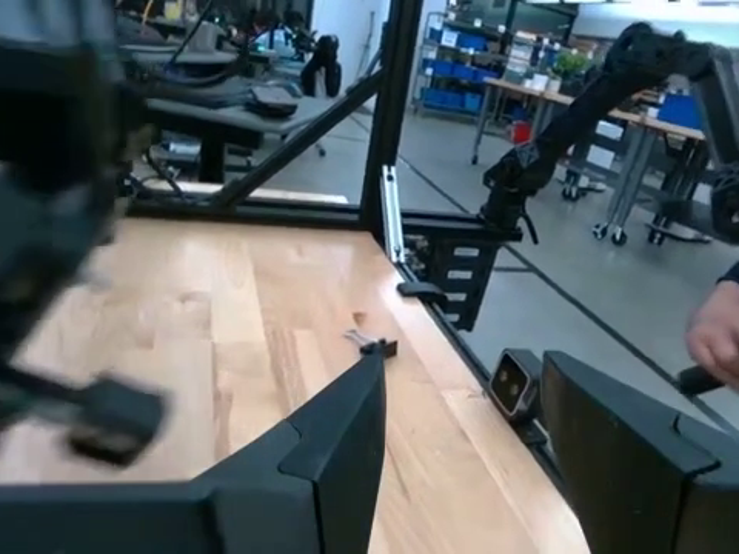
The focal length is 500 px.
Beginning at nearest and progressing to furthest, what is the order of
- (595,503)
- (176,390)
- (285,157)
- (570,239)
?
(595,503) < (176,390) < (285,157) < (570,239)

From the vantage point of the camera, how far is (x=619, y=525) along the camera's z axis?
0.231 feet

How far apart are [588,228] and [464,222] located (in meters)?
3.869

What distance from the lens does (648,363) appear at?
226.0cm

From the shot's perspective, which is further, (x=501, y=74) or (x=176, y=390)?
(x=501, y=74)

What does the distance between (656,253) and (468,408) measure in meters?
4.205

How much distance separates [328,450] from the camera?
0.215 feet

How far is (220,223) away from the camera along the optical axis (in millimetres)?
715

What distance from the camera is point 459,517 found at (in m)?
0.318

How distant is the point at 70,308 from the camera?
473mm

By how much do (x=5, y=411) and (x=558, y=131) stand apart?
725 millimetres

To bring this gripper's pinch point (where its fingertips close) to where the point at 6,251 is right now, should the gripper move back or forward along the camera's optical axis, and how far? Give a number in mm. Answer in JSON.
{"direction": "forward", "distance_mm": 66}

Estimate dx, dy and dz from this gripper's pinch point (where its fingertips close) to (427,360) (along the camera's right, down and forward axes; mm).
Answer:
(37, 62, 375)

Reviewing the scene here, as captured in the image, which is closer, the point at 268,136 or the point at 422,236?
the point at 422,236

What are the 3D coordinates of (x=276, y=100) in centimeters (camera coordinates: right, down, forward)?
(-20.4, -39.1, 112.9)

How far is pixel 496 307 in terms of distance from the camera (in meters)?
2.570

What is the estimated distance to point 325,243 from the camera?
2.341ft

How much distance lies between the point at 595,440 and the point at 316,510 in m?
0.047

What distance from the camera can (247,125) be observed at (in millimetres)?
1112

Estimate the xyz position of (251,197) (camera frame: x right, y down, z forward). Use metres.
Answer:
(-0.175, -0.119, 0.770)

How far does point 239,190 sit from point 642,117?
12.199 ft

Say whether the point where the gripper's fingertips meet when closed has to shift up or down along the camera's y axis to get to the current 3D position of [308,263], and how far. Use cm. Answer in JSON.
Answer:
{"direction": "up", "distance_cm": 3.7}

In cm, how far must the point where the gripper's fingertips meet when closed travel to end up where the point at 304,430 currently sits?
4.6

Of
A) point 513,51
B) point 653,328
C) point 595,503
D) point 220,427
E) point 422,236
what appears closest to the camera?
point 595,503

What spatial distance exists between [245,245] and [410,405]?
1.135 feet

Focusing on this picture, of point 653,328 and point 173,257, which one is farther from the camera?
point 653,328

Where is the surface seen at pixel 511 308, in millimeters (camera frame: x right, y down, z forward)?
(754, 167, 2576)
